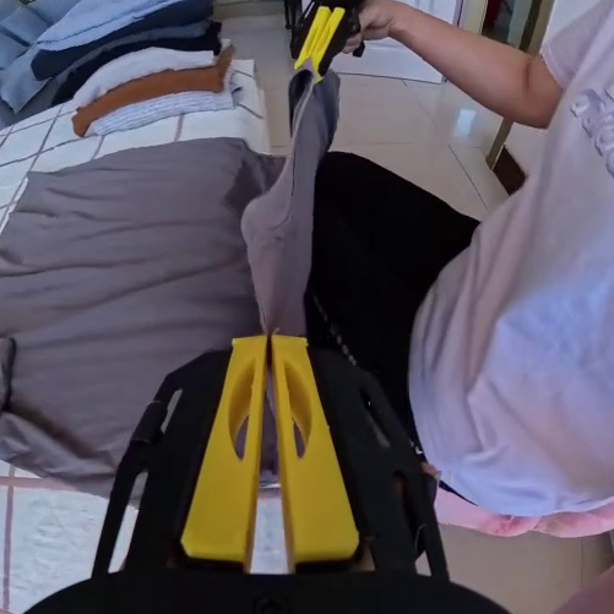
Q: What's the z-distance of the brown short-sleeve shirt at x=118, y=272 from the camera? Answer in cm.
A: 46.9
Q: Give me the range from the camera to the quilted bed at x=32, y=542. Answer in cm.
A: 26.7
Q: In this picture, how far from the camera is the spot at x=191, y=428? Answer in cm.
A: 8.0
